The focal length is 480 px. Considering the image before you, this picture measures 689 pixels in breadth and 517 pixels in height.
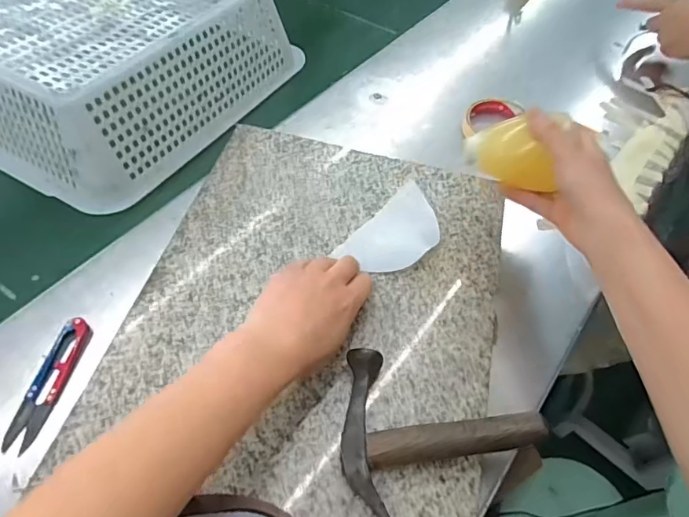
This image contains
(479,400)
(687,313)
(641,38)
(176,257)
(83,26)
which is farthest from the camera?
(641,38)

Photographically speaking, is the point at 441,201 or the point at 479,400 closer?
the point at 479,400

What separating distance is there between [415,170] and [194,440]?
367 mm

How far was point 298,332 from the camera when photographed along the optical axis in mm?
310

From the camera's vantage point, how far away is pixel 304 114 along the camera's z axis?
23.22 inches

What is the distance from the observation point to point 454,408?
37.0 cm

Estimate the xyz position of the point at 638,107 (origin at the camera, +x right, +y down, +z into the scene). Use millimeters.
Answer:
(409, -210, 655)

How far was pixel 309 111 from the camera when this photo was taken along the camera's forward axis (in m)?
0.595

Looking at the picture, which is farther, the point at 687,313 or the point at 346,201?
the point at 346,201

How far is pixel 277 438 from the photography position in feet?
1.161

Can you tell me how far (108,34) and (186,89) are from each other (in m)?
0.094

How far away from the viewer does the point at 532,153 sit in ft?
1.407

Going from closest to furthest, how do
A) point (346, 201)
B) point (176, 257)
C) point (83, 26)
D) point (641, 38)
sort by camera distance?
point (176, 257) → point (346, 201) → point (83, 26) → point (641, 38)

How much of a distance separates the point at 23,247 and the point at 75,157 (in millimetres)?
109

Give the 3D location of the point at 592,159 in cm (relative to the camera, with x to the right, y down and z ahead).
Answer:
(19.7, -7.8, 37.4)

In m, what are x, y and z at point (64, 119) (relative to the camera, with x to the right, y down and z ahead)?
(-0.272, -0.136, 0.498)

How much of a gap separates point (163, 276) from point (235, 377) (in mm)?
197

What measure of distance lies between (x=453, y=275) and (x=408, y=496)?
0.195 meters

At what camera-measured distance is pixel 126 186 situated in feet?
1.812

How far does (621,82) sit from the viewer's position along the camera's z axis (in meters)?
0.676

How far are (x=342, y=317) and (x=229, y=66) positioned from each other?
1.376 ft

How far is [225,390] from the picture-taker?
0.838ft

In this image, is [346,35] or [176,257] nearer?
[176,257]
